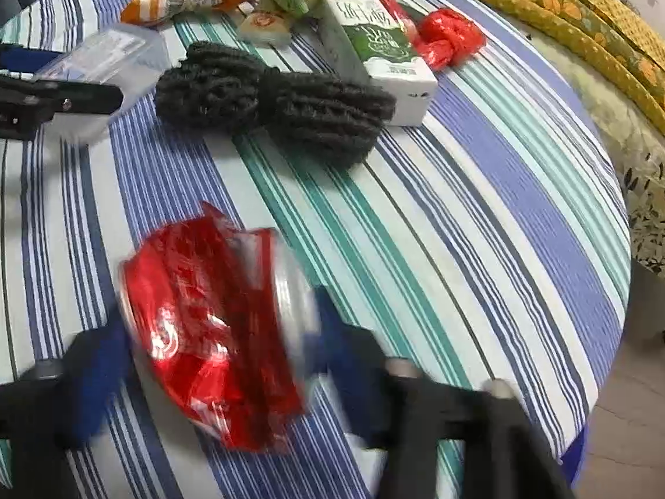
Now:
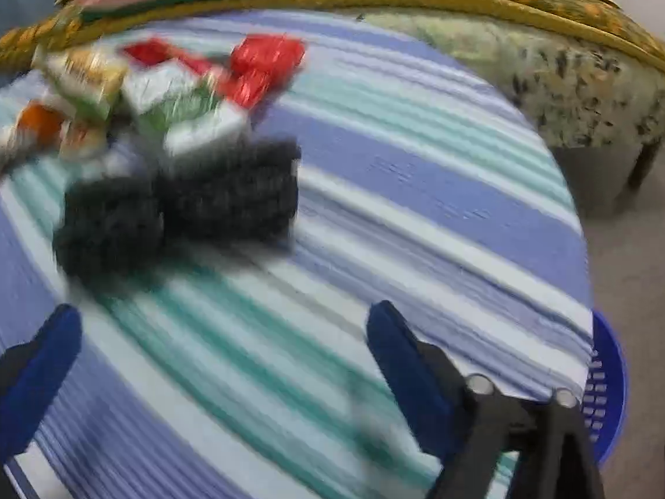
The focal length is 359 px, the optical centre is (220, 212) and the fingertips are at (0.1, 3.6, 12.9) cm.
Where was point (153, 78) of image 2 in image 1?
[354, 2]
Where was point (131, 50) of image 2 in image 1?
out of view
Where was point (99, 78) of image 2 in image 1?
out of view
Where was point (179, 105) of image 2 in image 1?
[379, 41]
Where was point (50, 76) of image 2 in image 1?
out of view
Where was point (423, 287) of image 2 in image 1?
[506, 290]
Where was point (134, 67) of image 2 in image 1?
out of view
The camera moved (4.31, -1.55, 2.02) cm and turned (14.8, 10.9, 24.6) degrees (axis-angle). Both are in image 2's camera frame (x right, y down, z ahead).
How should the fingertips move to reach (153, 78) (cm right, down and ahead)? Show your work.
Same point in image 1: (354, 2)
Lens distortion: too large to triangulate
Depth ≈ 24.9 cm
Right of the camera ≈ -5.0 cm
Down from the camera ≈ -9.9 cm
Offset = (right, down, depth) − fingertips = (-5.0, -9.9, 24.9) − (0.1, 3.6, 12.9) = (-5.1, -13.5, 12.0) cm
Between the fingers? no
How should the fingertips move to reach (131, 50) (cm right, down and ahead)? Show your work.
Same point in image 1: out of view, so can't triangulate
Depth ≈ 29.8 cm
Right of the camera ≈ -8.2 cm
Down from the camera ≈ -14.8 cm
Offset = (right, down, depth) − fingertips = (-8.2, -14.8, 29.8) − (0.1, 3.6, 12.9) = (-8.3, -18.4, 16.9) cm
Between the fingers? no
